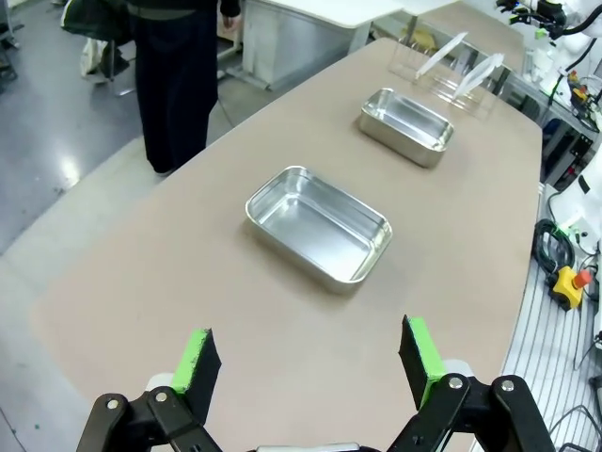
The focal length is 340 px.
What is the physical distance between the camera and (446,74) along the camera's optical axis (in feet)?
2.948

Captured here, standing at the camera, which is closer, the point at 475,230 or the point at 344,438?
the point at 344,438

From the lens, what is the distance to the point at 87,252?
0.428 meters

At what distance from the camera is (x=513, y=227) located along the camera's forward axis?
58.4 centimetres

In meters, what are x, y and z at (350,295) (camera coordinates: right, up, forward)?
(0.067, -0.087, 0.456)

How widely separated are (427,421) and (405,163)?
60.7 cm

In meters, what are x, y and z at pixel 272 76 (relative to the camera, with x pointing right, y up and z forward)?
(-0.202, 1.077, 2.208)

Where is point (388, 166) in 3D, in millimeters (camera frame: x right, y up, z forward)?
(162, 122, 615)

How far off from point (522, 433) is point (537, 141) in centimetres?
101.8

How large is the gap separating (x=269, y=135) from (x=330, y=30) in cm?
223.1

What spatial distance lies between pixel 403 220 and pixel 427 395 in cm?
46.9

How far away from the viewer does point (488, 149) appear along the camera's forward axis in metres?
0.716

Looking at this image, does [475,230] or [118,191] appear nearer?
[475,230]

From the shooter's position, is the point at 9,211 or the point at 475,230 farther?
the point at 9,211

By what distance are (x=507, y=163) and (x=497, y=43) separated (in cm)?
133.5

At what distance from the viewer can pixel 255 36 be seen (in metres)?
2.038

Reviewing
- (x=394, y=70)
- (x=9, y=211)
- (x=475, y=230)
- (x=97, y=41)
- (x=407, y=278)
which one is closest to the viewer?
(x=407, y=278)

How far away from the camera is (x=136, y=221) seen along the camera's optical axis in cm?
47.0

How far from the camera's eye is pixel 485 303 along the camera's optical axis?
0.477 meters

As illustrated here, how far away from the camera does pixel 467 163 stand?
2.183 ft

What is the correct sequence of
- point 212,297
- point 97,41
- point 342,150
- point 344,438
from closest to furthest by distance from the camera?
point 344,438 < point 212,297 < point 342,150 < point 97,41

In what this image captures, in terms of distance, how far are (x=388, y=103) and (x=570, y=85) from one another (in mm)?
1486

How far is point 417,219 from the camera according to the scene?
55.1 cm
